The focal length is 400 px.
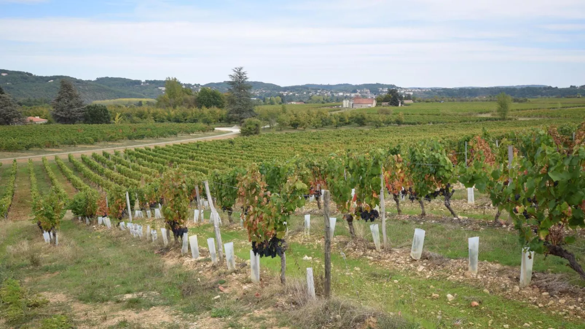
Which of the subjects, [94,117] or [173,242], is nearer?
[173,242]

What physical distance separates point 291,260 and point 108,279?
4.05 metres

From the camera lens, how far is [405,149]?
51.3 feet

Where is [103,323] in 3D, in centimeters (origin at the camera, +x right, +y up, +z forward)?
(-296, -249, 621)

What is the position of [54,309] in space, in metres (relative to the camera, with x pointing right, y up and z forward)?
(-4.19, -2.56, 6.98)

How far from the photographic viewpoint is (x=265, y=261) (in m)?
9.23

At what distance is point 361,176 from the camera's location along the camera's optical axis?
32.6 feet

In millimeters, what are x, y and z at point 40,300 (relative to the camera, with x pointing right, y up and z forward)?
(-4622, -2490, 7289)

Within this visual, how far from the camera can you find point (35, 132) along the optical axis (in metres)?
58.2

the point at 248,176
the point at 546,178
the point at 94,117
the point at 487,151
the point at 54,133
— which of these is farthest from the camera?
the point at 94,117

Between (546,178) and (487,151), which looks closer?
(546,178)

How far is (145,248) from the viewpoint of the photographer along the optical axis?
12.1 m

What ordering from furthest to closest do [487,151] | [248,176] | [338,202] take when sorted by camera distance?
1. [487,151]
2. [338,202]
3. [248,176]

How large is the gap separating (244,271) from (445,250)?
4.19 meters

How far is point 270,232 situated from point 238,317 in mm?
1720

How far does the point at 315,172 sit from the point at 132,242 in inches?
271

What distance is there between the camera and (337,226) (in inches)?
450

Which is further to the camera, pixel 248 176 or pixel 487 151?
pixel 487 151

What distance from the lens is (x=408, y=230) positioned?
9852 mm

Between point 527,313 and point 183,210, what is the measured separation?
832cm

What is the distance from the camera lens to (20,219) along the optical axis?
24016mm

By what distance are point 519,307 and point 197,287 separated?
537 centimetres

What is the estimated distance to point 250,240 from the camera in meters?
7.57
